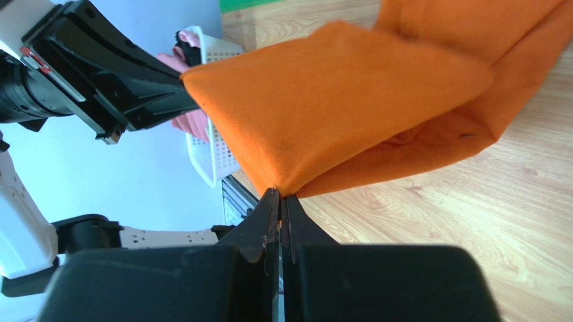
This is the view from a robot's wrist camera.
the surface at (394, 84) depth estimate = 21 centimetres
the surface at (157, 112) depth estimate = 27 centimetres
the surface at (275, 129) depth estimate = 17 centimetres
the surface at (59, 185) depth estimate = 72 centimetres
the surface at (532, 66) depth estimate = 21 centimetres
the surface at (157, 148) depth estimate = 81 centimetres
